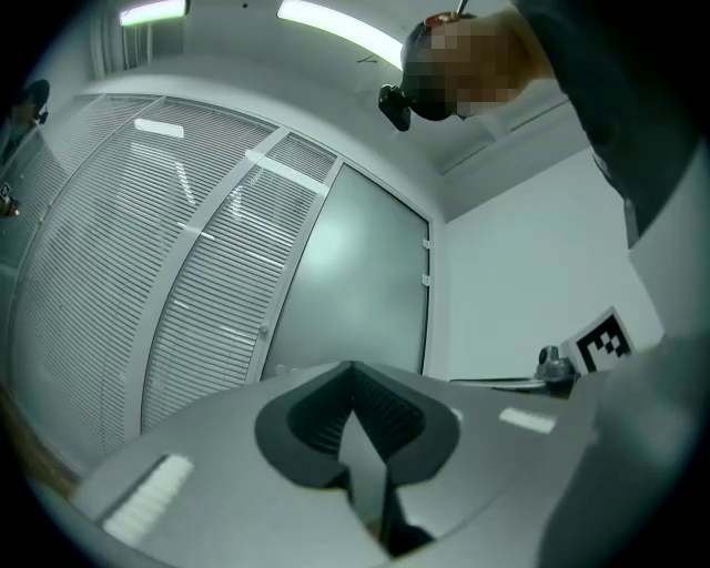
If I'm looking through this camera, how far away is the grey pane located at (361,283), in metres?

Approx. 0.82 m

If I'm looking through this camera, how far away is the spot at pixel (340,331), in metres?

Approx. 0.70 m

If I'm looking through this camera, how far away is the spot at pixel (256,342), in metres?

Approx. 0.52 m

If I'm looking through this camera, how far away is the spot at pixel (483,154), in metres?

Approx. 1.22 m

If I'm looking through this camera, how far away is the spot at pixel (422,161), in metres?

Approx. 1.64 m

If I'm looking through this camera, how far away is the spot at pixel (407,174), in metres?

Approx. 1.34 m

